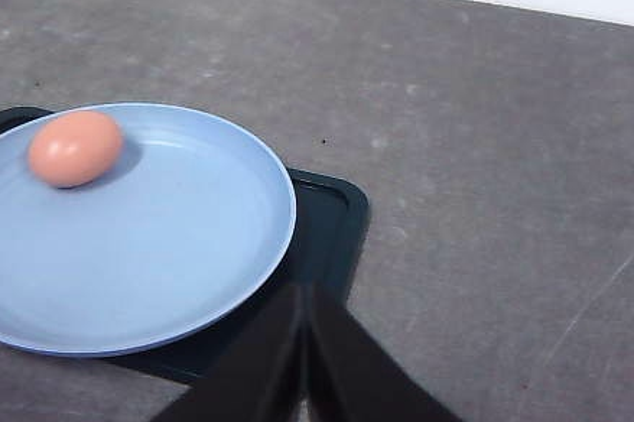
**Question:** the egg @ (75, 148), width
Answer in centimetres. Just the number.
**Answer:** 5.5

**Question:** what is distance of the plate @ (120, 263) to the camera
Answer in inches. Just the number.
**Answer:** 14.2

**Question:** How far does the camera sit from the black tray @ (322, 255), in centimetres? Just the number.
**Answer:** 38.3

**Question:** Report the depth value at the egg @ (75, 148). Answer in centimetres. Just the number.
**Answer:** 38.5

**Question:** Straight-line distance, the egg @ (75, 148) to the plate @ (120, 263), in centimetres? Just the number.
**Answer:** 7.6

